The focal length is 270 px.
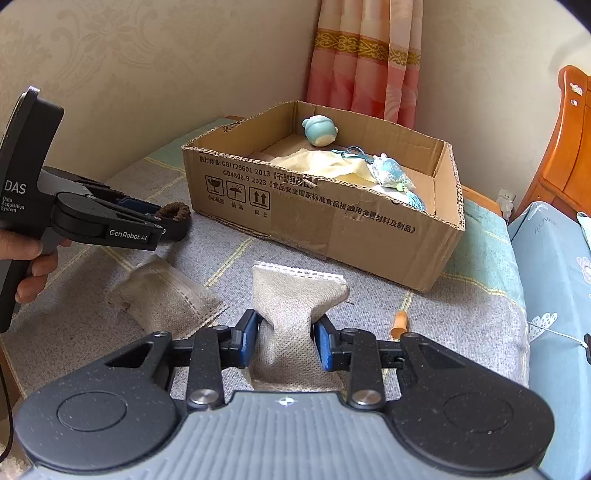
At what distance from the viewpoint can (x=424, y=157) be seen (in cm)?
36.0

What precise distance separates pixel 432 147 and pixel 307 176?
26.7 cm

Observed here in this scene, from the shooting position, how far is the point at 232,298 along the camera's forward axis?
215mm

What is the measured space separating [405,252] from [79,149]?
417 mm

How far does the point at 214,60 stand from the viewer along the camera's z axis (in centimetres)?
42.1

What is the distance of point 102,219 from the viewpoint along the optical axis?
14.3 centimetres

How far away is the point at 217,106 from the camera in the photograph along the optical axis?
496mm

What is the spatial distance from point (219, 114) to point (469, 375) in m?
0.59

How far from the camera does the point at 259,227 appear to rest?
0.840ft

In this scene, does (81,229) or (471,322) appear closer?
(81,229)

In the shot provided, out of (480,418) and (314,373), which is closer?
(480,418)

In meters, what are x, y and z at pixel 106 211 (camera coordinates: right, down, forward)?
(-0.122, -0.029, 0.156)

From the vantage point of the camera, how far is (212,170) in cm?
23.3

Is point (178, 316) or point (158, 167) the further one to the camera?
point (158, 167)

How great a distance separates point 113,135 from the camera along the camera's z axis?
0.33 m

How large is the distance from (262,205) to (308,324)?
143 millimetres

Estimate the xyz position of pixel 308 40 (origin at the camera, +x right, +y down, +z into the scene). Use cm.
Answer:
(6.6, -64.5, 64.6)

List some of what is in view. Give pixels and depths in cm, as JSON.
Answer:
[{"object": "grey pouch", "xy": [296, 314], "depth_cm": 12.1}]
